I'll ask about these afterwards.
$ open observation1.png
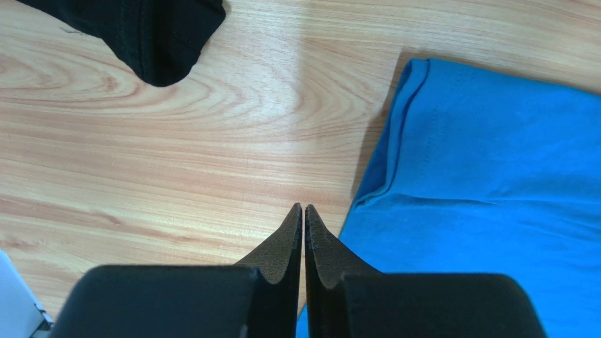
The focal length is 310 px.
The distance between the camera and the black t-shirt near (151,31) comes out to 12.1 centimetres.
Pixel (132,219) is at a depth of 22.9 centimetres.
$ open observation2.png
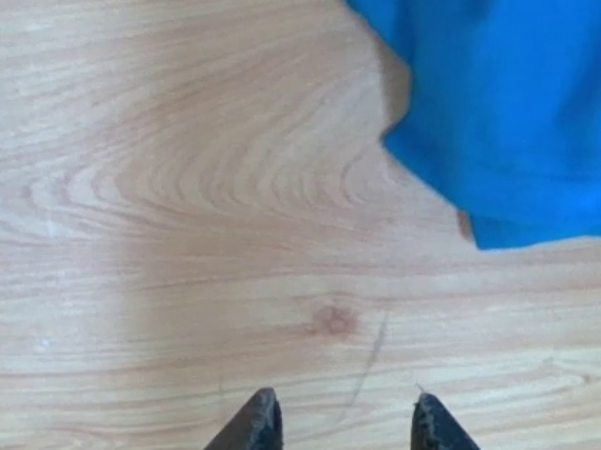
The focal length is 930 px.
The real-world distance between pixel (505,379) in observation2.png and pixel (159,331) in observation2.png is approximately 12.6 centimetres.
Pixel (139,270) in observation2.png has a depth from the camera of 30.3 centimetres.
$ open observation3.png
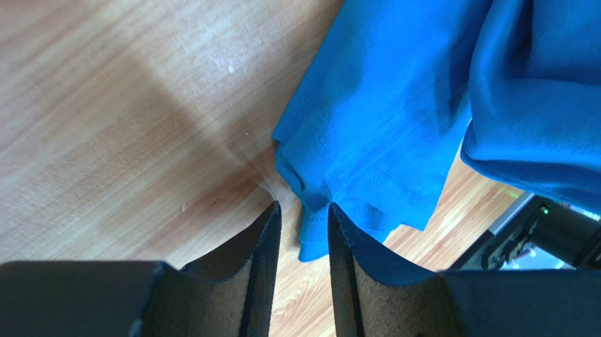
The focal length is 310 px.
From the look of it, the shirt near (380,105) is 14.1 centimetres from the camera.
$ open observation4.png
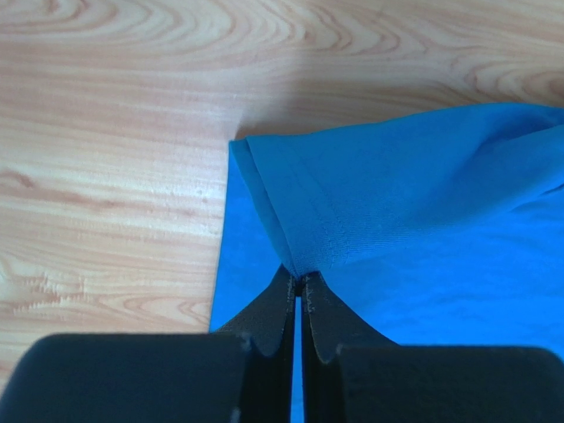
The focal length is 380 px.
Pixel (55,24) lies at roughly 23.2 centimetres from the camera.
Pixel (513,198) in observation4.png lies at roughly 24.0 centimetres from the camera.
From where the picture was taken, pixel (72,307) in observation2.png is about 30.2 centimetres away.
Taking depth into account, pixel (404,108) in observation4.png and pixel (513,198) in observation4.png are 9.2 centimetres apart.
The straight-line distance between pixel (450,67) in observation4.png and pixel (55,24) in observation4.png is 24.1 centimetres.
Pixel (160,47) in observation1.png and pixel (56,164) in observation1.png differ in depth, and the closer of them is pixel (160,47) in observation1.png.
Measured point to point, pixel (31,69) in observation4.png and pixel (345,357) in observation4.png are 28.1 centimetres apart.
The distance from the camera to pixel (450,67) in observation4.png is 23.7 centimetres.
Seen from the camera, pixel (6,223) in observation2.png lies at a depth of 29.2 centimetres.
